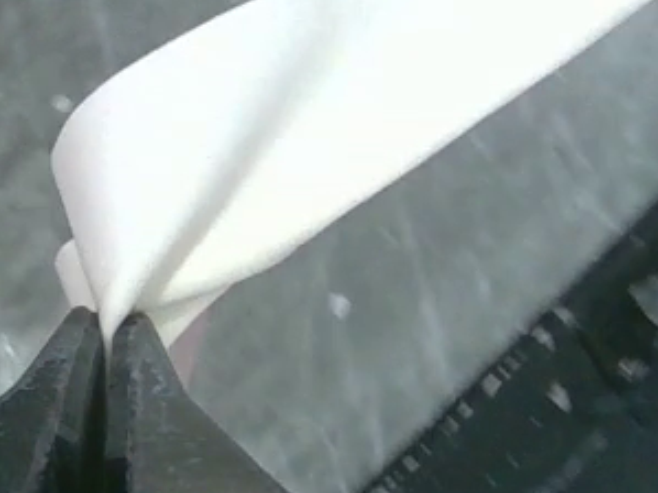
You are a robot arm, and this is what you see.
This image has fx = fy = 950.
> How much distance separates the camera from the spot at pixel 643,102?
around 56.8 cm
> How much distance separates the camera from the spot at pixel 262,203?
around 14.9 cm
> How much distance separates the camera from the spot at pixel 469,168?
around 50.4 cm
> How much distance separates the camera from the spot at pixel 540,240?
around 52.2 cm
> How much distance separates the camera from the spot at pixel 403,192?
around 48.2 cm
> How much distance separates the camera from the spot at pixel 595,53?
around 55.4 cm
